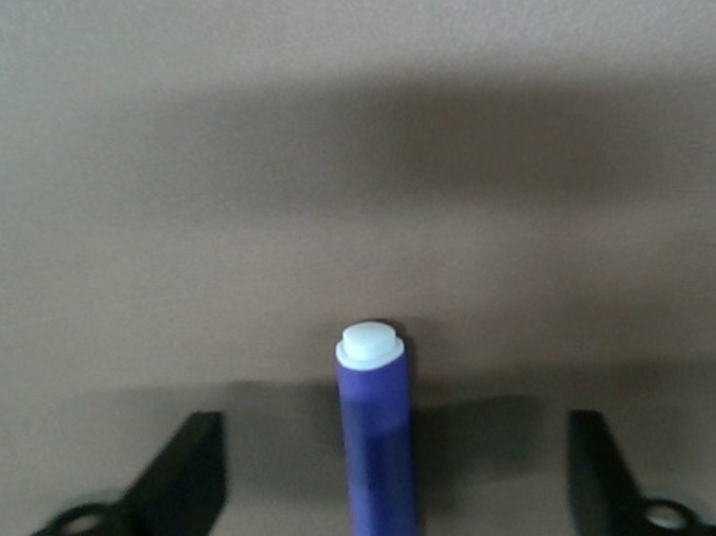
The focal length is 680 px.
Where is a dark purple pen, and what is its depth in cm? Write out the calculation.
Location: (380, 452)
Edge pixels: (345, 459), (412, 455)
Size in the image = √((412 - 345)² + (459 - 455)²) = 67 px
True size ≈ 1.5 cm
Depth = focal length × true size / size in the image = 680 × 1.5 / 67 = 15.2 cm
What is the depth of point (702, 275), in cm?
14.5
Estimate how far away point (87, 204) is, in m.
0.156
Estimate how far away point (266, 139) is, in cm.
14.8
